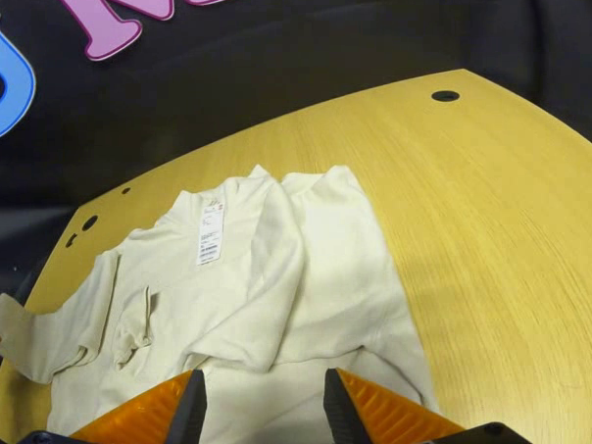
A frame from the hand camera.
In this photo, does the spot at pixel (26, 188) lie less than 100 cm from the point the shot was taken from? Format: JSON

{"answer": true}

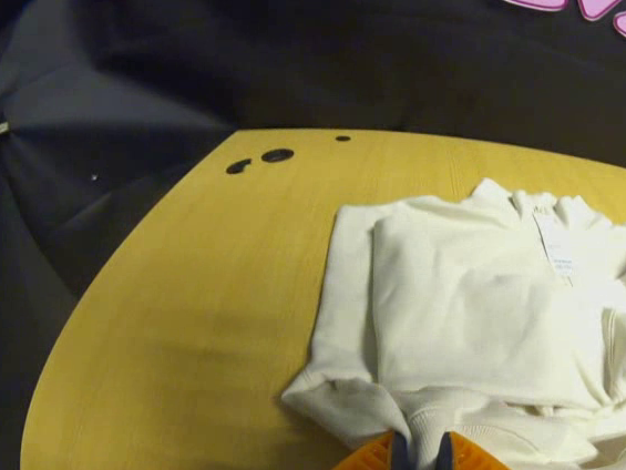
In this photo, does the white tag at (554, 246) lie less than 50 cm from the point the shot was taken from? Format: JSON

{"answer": true}

